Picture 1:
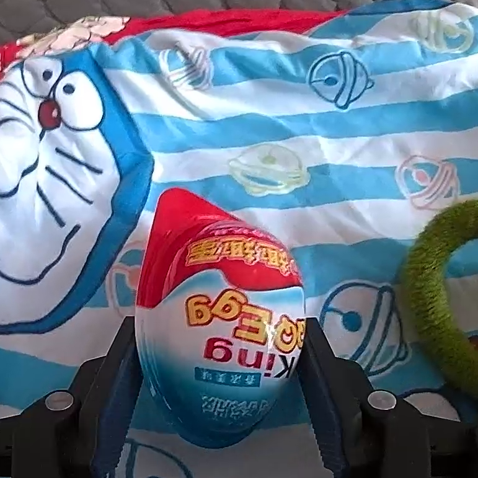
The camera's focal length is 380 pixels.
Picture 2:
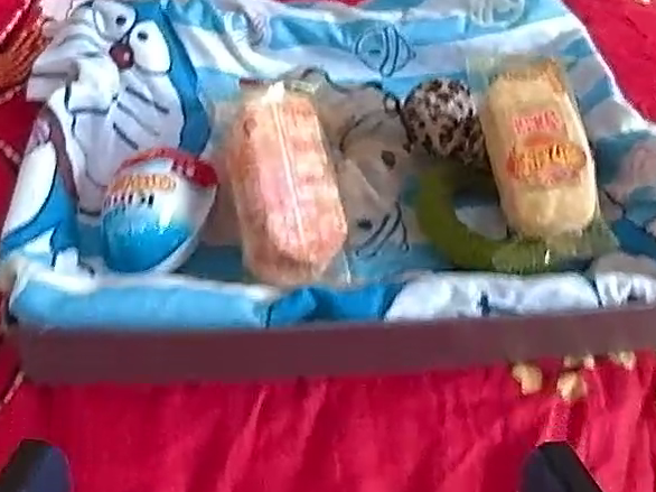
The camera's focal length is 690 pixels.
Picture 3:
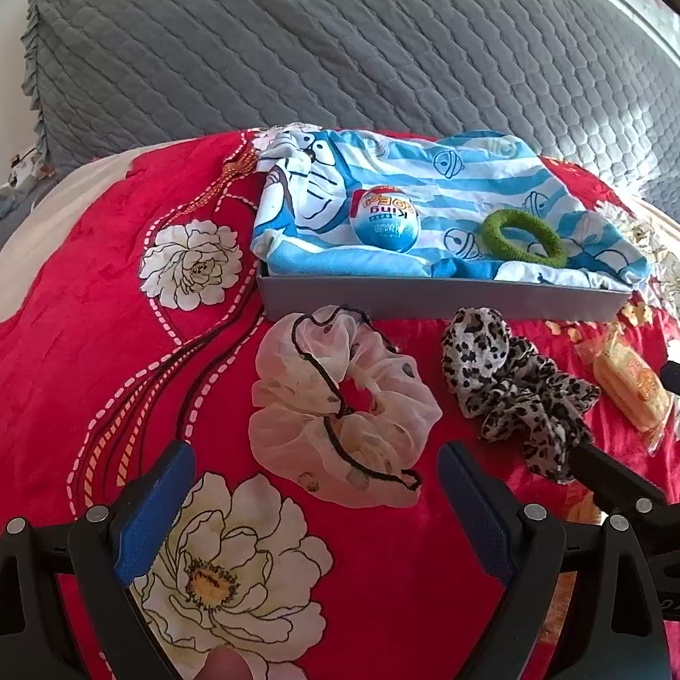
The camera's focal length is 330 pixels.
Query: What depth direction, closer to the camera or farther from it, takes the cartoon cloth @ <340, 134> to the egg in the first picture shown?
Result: closer
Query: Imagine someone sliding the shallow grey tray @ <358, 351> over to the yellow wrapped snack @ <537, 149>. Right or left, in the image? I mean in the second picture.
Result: right
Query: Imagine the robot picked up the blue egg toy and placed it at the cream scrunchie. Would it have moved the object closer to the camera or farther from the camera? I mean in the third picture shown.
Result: closer
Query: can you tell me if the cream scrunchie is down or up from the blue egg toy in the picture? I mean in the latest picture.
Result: down
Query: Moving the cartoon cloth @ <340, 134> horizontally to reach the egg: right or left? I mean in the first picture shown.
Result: left
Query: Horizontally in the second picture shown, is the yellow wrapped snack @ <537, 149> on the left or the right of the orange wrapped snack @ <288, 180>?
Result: right
